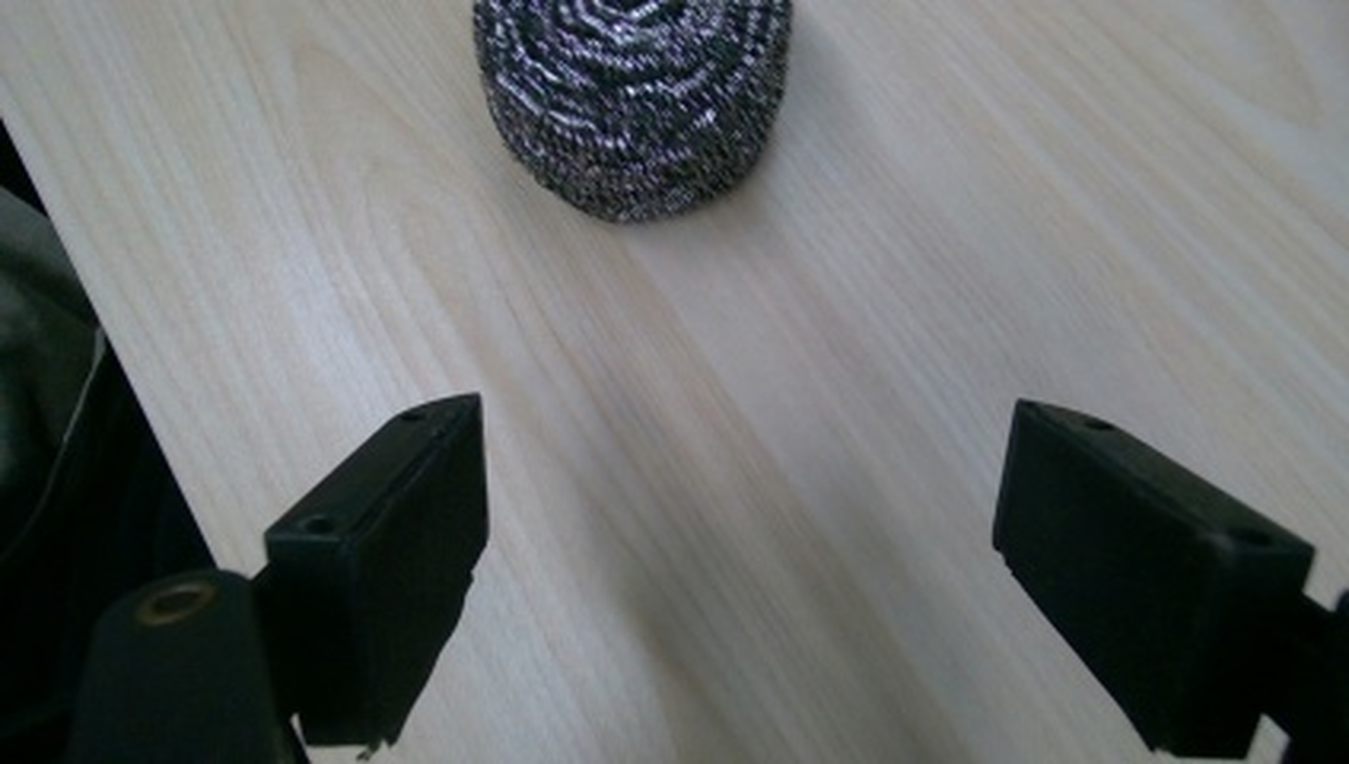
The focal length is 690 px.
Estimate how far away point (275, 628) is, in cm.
6.3
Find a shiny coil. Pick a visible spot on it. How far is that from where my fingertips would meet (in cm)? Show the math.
Where the fingertips would meet: pixel (728, 421), depth ≈ 11.2 cm
Shiny coil: pixel (631, 84), depth ≈ 11.2 cm
Ahead = object depth - fingertip depth = 11.2 - 11.2 = 0.0 cm
Right of the fingertips ≈ -1.6 cm
Down from the fingertips ≈ -5.5 cm
Total distance = √(ahead² + right² + down²) = √(0.0² + (-1.6)² + (-5.5)²) = 5.7 cm
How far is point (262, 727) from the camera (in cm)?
4.8
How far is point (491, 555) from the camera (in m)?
0.139
